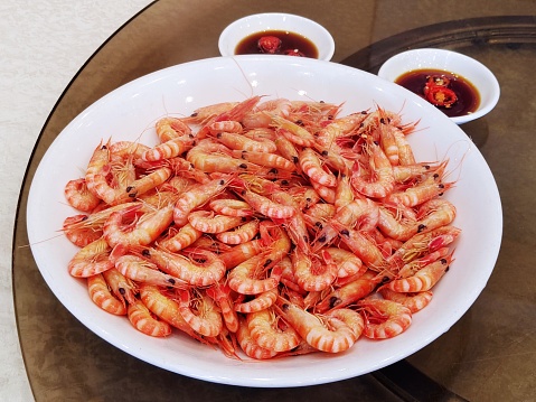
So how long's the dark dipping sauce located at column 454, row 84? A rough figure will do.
7cm
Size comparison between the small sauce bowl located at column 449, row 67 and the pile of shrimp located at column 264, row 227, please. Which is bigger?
The pile of shrimp
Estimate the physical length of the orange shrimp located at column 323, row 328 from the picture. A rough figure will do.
6cm
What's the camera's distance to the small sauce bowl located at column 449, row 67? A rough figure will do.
81cm
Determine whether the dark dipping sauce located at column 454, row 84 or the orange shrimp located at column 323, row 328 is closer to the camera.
The orange shrimp
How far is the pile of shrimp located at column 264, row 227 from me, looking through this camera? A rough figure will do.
65cm
